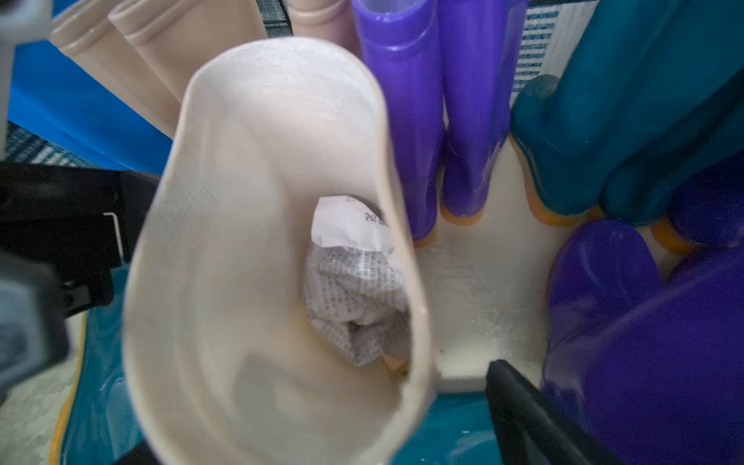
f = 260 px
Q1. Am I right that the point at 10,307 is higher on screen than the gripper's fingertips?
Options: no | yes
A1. yes

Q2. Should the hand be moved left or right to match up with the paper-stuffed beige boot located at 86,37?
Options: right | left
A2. left

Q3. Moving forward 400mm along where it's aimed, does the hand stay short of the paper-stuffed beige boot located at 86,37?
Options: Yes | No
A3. No

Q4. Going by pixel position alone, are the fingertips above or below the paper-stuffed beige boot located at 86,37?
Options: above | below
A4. below

